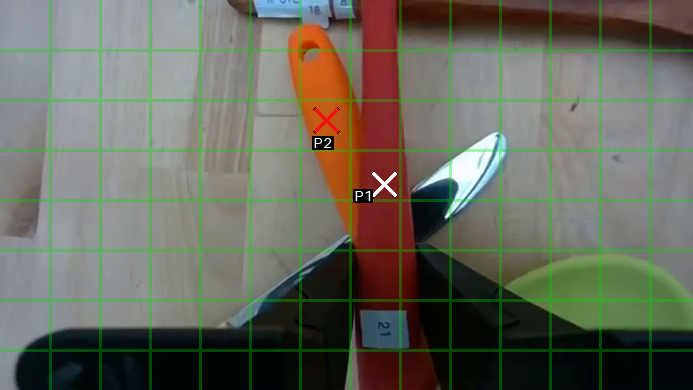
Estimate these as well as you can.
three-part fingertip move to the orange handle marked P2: left 1.7 cm; up 4.0 cm; forward 1.2 cm
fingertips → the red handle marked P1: 2.7 cm
